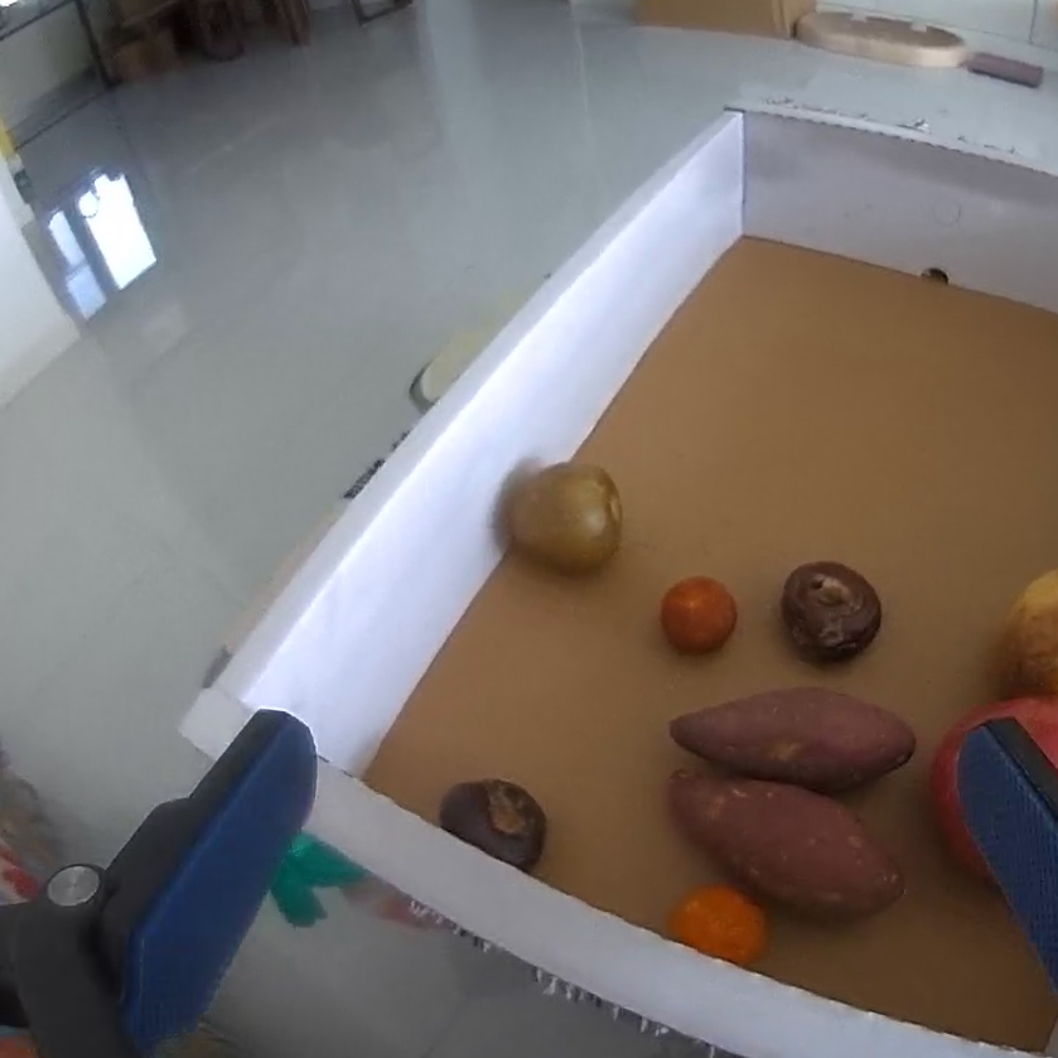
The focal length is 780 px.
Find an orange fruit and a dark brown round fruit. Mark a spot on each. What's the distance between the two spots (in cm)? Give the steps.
Orange fruit: pixel (721, 923), depth ≈ 22.6 cm
Dark brown round fruit: pixel (827, 599), depth ≈ 30.2 cm
Difference in the image plane ≈ 11.0 cm
Depth difference = 30.2 − 22.6 = 7.6 cm
Straight-line distance = √(difference in the image plane² + depth difference²) = √(11.0² + 7.6²) = 13.4 cm
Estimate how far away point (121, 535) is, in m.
1.136
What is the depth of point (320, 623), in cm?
24.0
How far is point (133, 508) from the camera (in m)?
1.178
